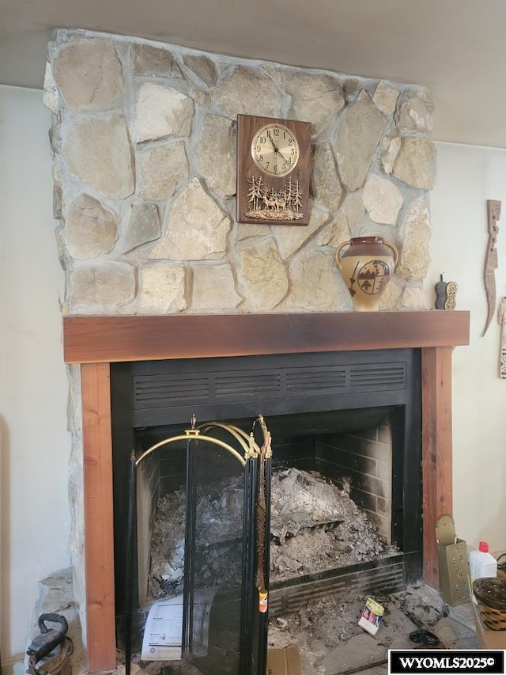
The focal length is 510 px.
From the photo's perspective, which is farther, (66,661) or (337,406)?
(337,406)

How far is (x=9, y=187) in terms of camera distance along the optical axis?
6.24ft

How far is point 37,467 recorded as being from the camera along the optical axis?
6.49ft

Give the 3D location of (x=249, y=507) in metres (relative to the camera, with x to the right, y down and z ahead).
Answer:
(-0.01, 0.46, 1.37)

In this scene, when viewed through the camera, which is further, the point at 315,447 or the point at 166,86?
the point at 315,447

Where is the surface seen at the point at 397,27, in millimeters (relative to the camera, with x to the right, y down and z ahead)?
(427, -918, 1509)

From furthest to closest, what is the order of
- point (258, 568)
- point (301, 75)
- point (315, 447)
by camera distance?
point (315, 447), point (301, 75), point (258, 568)

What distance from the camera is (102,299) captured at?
1.57 metres

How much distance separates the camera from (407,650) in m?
1.66

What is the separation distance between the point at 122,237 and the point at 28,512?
1154mm

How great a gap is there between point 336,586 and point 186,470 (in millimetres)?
860

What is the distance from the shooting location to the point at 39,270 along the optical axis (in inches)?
76.6

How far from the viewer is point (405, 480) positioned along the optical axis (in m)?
2.03

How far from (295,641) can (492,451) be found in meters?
1.57

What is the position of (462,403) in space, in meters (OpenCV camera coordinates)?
(1.10, 0.35, 2.67)

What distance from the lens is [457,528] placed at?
270 cm

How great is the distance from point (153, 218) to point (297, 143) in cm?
56

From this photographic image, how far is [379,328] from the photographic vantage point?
184 cm

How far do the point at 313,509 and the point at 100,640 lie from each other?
99cm

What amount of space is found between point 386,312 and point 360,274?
0.19 meters

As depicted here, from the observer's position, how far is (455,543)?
195 centimetres

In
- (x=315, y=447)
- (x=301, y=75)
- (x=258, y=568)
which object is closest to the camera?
(x=258, y=568)

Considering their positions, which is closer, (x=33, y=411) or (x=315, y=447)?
(x=33, y=411)
